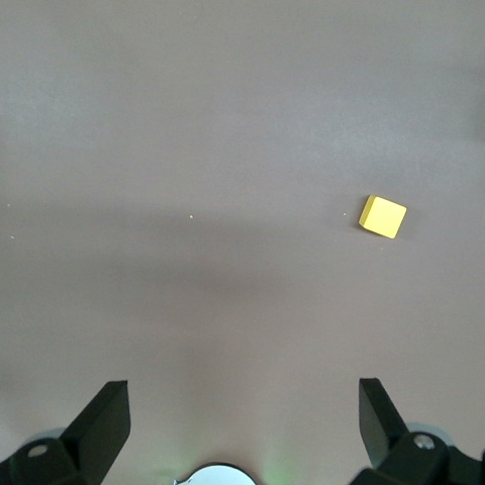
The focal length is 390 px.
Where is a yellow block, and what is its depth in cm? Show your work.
Location: (381, 217)
Edges: (364, 209), (401, 224)
Span in the image = √((401 − 364)² + (224 − 209)²) = 40 px
Physical span ≈ 5.7 cm
Distance = focal length × physical span / span in the image = 390 × 5.7 / 40 = 55.6 cm
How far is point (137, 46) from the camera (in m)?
0.597
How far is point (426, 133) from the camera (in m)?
0.594
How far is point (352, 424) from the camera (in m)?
0.690
